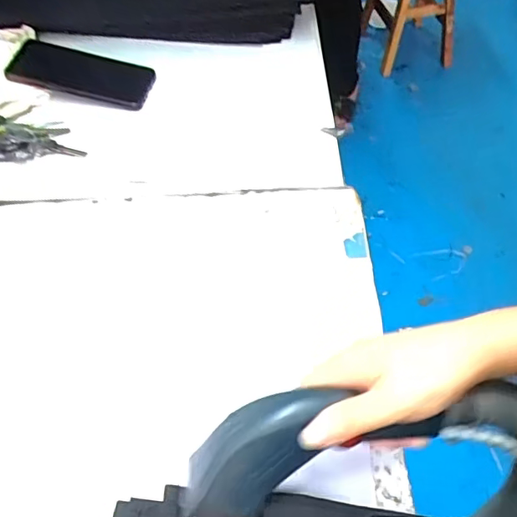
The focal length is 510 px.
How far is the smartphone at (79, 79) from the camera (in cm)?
62.7
